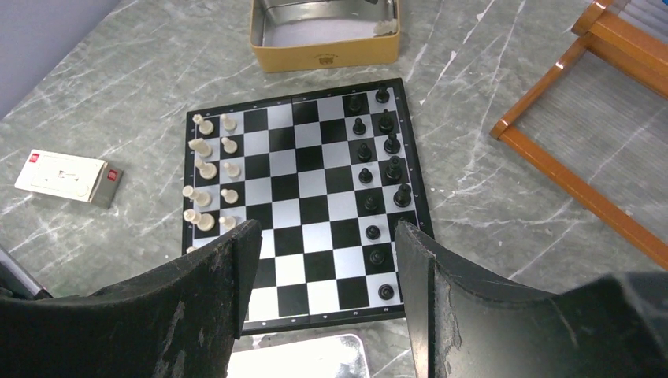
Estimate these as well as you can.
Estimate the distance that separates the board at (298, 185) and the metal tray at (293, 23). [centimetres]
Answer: 25.4 cm
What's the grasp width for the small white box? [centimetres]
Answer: 5.2 cm
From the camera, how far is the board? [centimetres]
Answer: 39.9 cm
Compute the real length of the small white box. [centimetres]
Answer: 11.5 cm
